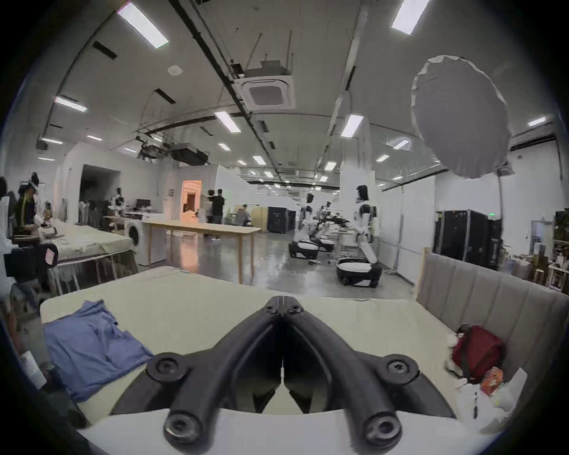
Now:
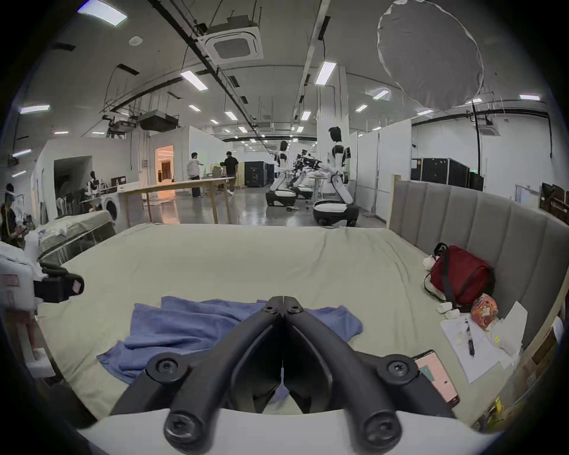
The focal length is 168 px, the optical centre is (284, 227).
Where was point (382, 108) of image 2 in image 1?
[402, 158]
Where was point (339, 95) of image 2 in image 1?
[362, 146]
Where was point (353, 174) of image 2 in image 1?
[377, 230]
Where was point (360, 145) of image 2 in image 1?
[383, 199]
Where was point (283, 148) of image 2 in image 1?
[309, 201]
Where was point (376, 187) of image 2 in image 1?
[399, 244]
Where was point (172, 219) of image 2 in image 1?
[192, 255]
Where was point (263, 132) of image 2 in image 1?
[287, 178]
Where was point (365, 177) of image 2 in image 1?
[388, 233]
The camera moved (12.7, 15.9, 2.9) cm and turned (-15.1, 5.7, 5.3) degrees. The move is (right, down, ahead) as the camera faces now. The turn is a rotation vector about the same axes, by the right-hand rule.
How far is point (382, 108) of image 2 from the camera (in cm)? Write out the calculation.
In image 1: (402, 158)
Lens distortion: too large to triangulate
Depth by eye ≈ 645.2 cm
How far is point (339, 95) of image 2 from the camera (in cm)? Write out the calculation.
In image 1: (362, 146)
Lens distortion: too large to triangulate
Depth by eye ≈ 464.3 cm
